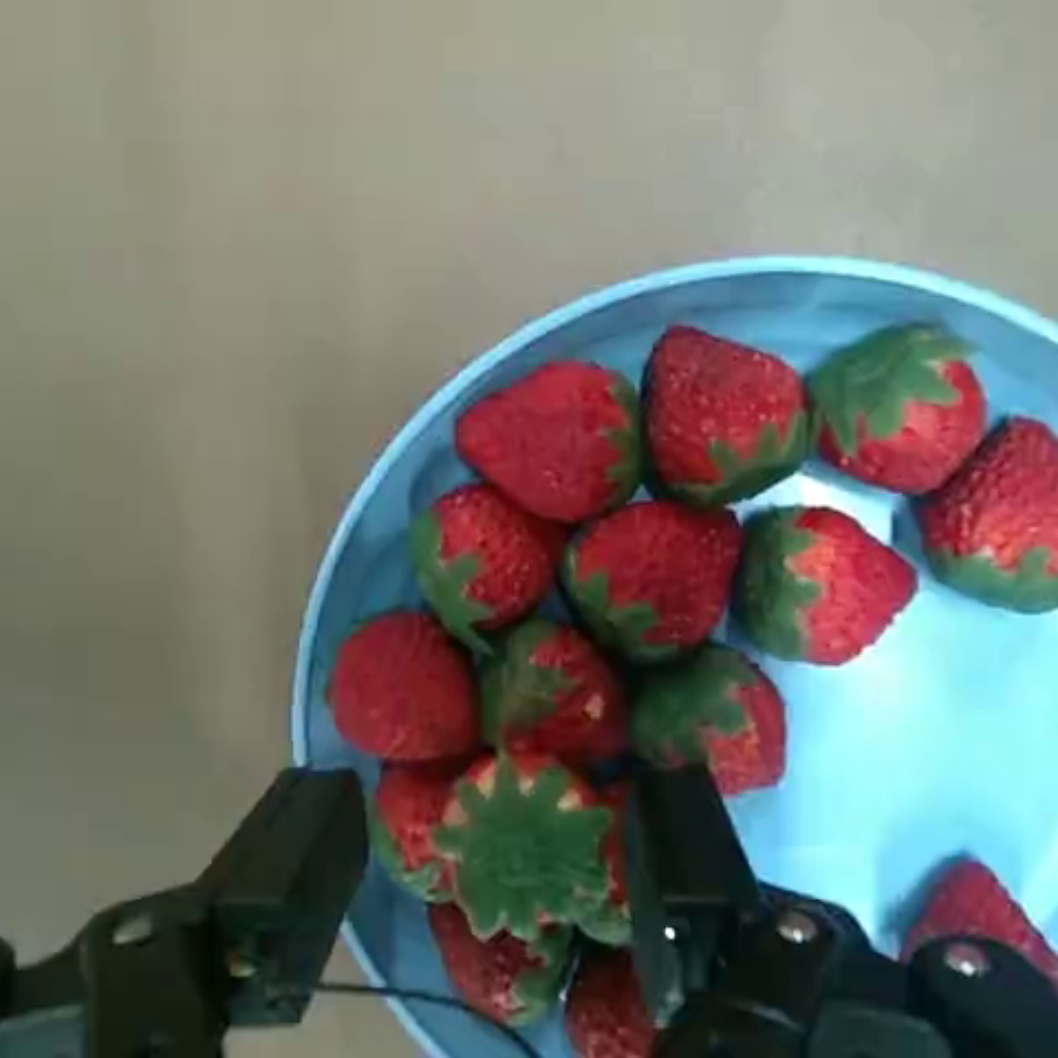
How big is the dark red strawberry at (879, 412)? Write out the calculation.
Real size ≈ 2.9 cm
Edge pixels: (817, 422), (983, 398)
Size in pixels = √((983 − 817)² + (422 − 398)²) = 168 px
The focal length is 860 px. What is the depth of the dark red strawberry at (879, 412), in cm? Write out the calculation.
Depth = focal length × real size / size in pixels = 860 × 2.9 / 168 = 14.8 cm
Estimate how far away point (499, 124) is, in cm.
18.7
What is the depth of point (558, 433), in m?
0.161
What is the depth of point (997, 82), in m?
0.172
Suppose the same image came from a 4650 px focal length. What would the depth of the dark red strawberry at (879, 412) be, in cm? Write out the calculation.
Depth = focal length × real size / size in pixels = 4650 × 2.9 / 168 = 80.3 cm
